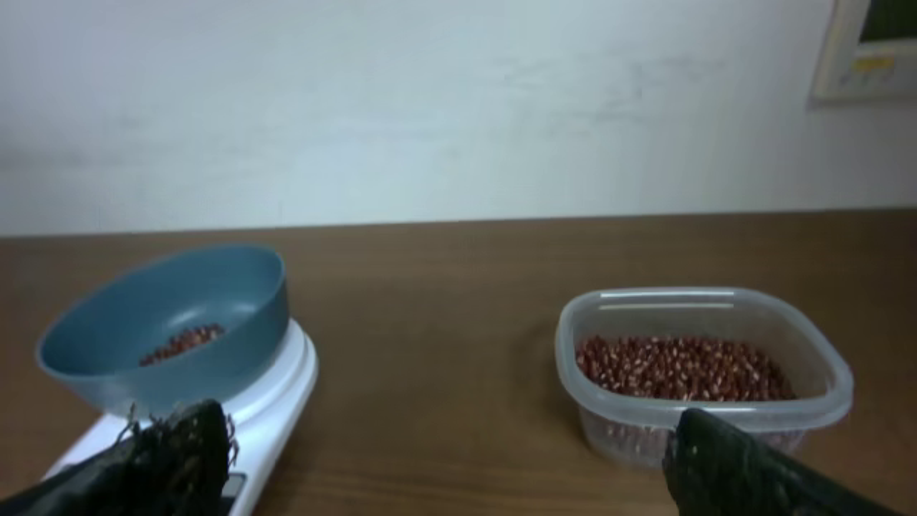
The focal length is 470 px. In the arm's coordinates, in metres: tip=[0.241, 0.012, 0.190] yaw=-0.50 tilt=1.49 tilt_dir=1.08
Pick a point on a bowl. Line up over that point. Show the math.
Bowl: pixel (737, 314)
Going straight down, the gripper lands: below the picture
Gap right in the picture ≈ 0.188 m
Gap up in the picture ≈ 0.205 m
Picture right, in the arm's axes = (cos(yaw), sin(yaw)) = (cos(-0.50), sin(-0.50)) = (0.878, -0.479)
Picture up, in the arm's axes = (-sin(yaw), cos(yaw)) = (0.479, 0.878)
Move = gap right × picture right + gap up × picture up = 0.188 × (0.878, -0.479) + 0.205 × (0.479, 0.878) = (0.263, 0.090) m
Goal = tip + move = (0.241, 0.012) + (0.263, 0.090) = (0.504, 0.102) m
Distance to move = √(0.263² + 0.090²) = 0.278 m
Already lined up (within 0.02 m)? 0.278 ≥ 0.02, so no
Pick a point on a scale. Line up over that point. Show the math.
Scale: pixel (265, 407)
Going straight down, the gripper lands: below the picture
Gap right in the picture ≈ -0.160 m
Gap up in the picture ≈ 0.178 m
Picture right, in the arm's axes = (cos(yaw), sin(yaw)) = (cos(-0.50), sin(-0.50)) = (0.878, -0.479)
Picture up, in the arm's axes = (-sin(yaw), cos(yaw)) = (0.479, 0.878)
Move = gap right × picture right + gap up × picture up = -0.160 × (0.878, -0.479) + 0.178 × (0.479, 0.878) = (-0.055, 0.233) m
Goal = tip + move = (0.241, 0.012) + (-0.055, 0.233) = (0.186, 0.245) m
Distance to move = √((-0.055)² + 0.233²) = 0.239 m
Already lined up (within 0.02 m)? 0.239 ≥ 0.02, so no
